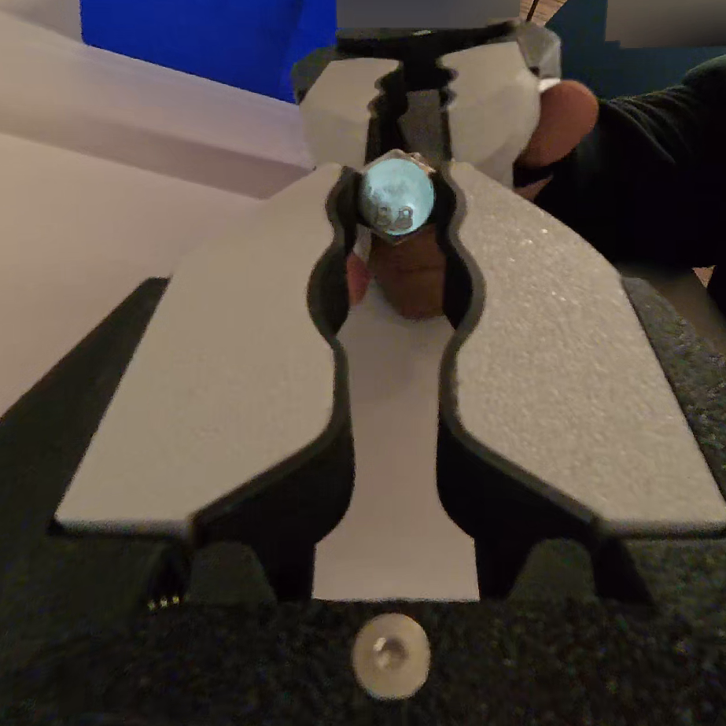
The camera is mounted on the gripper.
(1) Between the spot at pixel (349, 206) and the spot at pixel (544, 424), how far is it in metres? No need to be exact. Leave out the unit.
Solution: 0.06
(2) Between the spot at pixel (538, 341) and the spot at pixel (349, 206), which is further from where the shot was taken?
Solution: spot at pixel (349, 206)
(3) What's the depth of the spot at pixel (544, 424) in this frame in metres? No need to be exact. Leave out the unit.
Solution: 0.08
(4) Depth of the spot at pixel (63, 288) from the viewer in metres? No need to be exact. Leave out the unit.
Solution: 0.24
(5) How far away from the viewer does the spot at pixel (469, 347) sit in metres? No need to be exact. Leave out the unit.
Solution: 0.09
